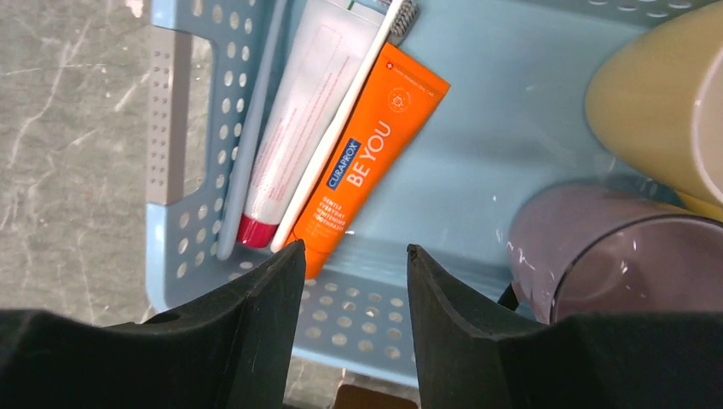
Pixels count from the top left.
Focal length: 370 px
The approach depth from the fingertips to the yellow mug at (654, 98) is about 0.041 m.
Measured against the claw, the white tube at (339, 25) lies left.
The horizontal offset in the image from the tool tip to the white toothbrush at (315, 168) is 0.027 m left.
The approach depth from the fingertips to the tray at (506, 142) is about 0.095 m.
